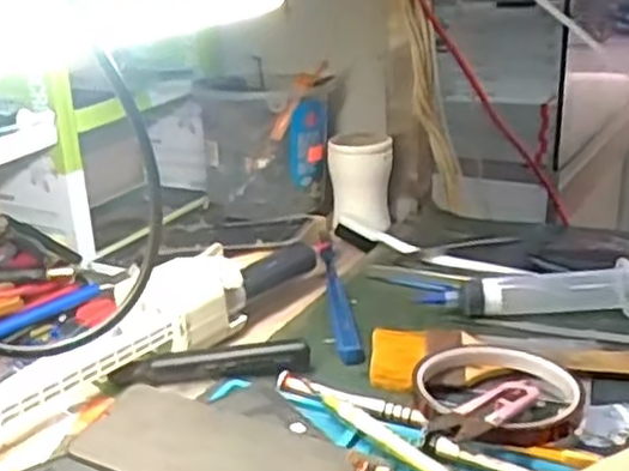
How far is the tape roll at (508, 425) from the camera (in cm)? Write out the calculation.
Edges: (413, 383), (584, 405)
Real size across the view ~ 9.3 cm
Size in the image = sqrt((584 - 413)**2 + (405 - 383)**2) = 172 px
Focal length ~ 810 px
Distance = focal length * real size / size in the image = 810 * 9.3 / 172 = 43.8 cm
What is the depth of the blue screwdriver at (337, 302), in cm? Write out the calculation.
Edges: (319, 243), (354, 364)
Real size across the view ~ 8.9 cm
Size in the image = sqrt((354 - 319)**2 + (364 - 243)**2) = 126 px
Distance = focal length * real size / size in the image = 810 * 8.9 / 126 = 57.2 cm
